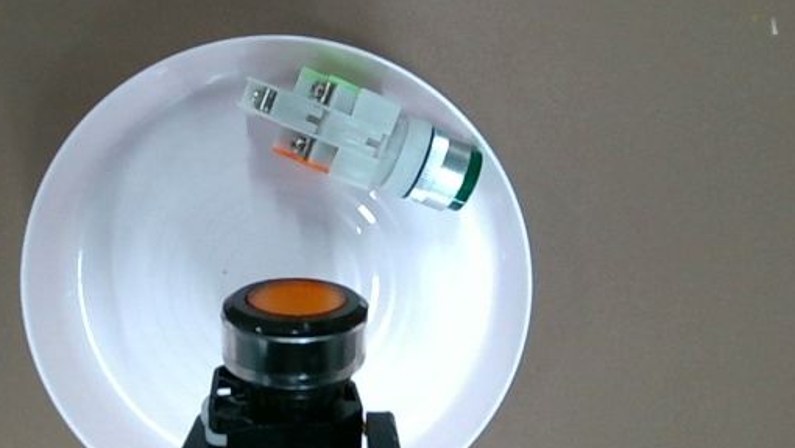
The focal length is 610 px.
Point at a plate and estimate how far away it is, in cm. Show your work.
Location: (169, 206)
Edges: (21, 261), (526, 249)
Size in pixels = √((526 - 21)² + (261 - 249)²) = 505 px
Physical size ≈ 18.1 cm
Distance from the camera = focal length × physical size / size in pixels = 610 × 18.1 / 505 = 21.9 cm
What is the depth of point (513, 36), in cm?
22.4
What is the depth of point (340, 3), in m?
0.220
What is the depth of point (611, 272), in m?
0.241
